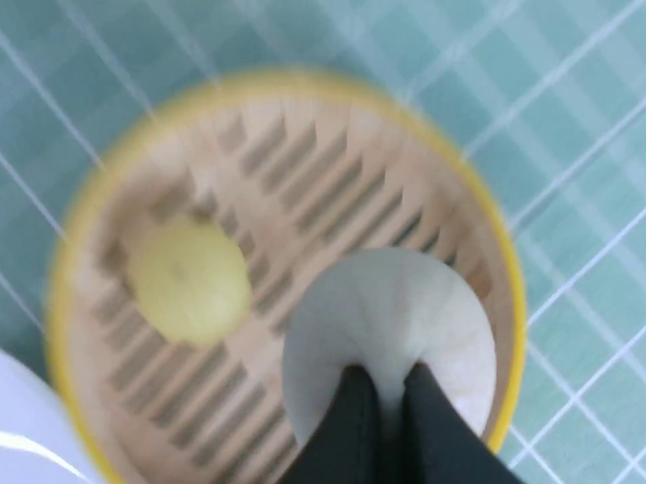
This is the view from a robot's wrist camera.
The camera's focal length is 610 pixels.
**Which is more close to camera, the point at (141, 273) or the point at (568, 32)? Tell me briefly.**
The point at (141, 273) is the nearer one.

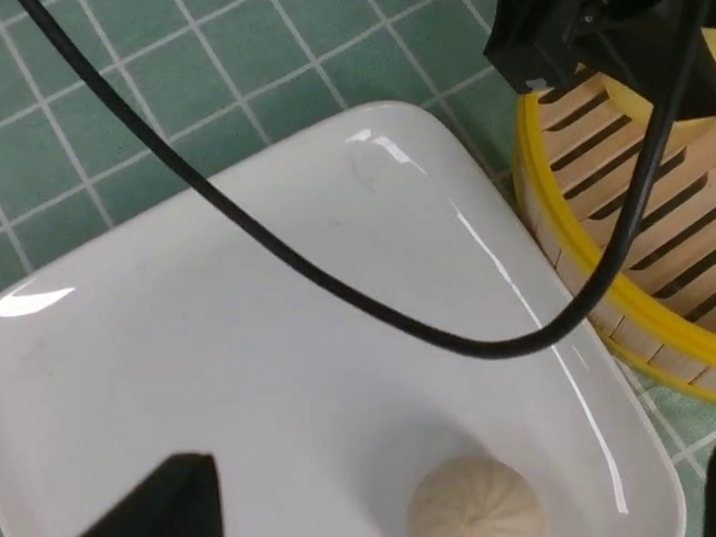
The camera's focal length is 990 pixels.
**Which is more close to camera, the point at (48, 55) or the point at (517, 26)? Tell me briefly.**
The point at (517, 26) is the nearer one.

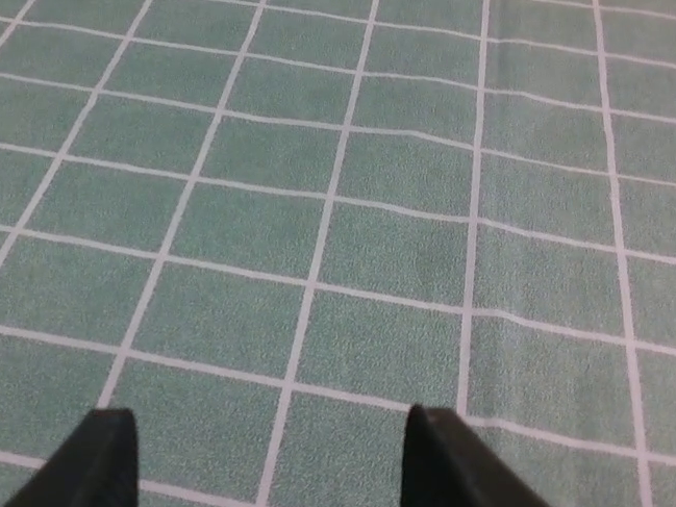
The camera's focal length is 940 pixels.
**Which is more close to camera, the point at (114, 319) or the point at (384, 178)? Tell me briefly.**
The point at (114, 319) is the nearer one.

